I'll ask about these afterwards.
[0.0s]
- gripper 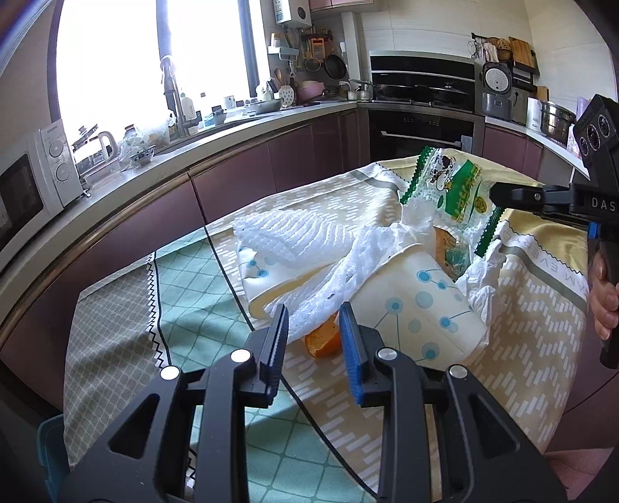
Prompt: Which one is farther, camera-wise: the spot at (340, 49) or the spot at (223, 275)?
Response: spot at (340, 49)

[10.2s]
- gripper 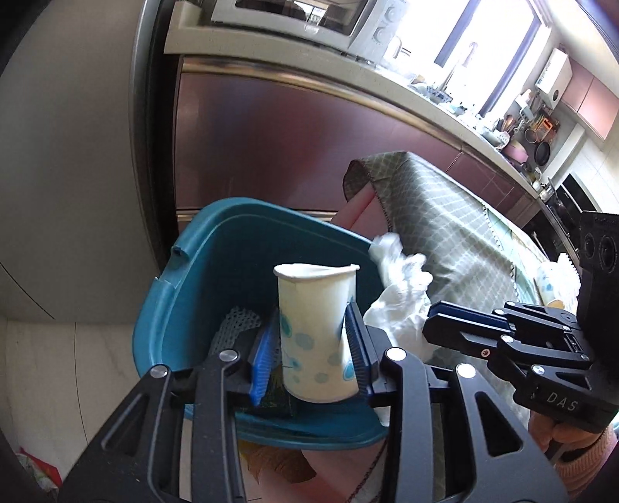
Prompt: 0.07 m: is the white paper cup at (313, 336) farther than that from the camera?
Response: Yes

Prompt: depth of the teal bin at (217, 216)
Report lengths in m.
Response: 0.187

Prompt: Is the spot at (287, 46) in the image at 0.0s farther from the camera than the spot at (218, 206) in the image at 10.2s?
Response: Yes

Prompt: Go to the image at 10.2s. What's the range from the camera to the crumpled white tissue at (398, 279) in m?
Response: 0.139

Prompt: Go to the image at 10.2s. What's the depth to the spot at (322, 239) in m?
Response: 0.213

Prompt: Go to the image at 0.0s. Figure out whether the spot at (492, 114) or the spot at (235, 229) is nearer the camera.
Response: spot at (235, 229)

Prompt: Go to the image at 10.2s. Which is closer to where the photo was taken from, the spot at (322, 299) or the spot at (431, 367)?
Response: spot at (431, 367)

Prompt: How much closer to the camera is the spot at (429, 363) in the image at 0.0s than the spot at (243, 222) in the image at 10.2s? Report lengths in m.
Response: 0.097

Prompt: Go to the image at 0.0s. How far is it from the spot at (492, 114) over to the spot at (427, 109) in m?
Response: 0.503

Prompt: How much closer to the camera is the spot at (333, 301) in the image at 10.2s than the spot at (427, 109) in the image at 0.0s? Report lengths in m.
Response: 1.109

